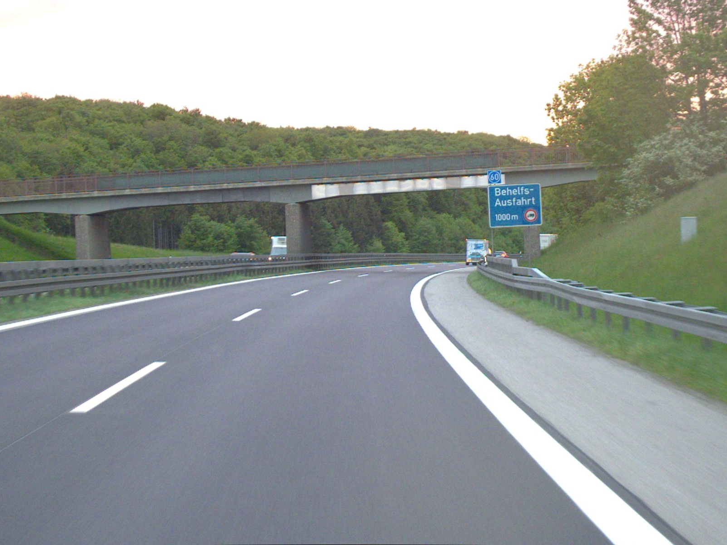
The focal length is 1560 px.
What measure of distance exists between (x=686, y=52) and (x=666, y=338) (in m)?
50.9

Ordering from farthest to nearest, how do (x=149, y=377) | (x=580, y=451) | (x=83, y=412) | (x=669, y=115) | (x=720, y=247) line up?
(x=669, y=115)
(x=720, y=247)
(x=149, y=377)
(x=83, y=412)
(x=580, y=451)

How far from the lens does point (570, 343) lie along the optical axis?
24.3 metres

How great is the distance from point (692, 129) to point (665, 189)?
3.34 metres

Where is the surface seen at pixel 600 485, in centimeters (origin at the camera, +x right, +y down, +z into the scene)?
(153, 136, 1007)

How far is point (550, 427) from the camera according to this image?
13232mm

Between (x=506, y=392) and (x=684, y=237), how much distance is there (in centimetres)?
3168

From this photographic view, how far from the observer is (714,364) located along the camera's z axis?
17.1 meters

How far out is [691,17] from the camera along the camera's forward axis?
72238mm

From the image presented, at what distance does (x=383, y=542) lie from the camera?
26.5 ft

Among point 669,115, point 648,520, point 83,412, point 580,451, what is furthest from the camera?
point 669,115

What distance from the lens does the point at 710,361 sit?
17672 mm

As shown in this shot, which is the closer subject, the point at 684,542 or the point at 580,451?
the point at 684,542

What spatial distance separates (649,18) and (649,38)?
147cm

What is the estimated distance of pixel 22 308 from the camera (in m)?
32.6

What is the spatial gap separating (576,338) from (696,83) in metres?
48.4

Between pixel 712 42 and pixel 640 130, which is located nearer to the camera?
pixel 712 42

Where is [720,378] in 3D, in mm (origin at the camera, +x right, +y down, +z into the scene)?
(3758, 1105, 16440)

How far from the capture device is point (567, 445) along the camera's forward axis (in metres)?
12.1

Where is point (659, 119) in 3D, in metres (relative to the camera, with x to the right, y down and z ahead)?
(13.84, -7.12, 72.95)

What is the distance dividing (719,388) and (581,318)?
13.8m

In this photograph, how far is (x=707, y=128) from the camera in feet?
230

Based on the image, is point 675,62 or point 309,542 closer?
point 309,542
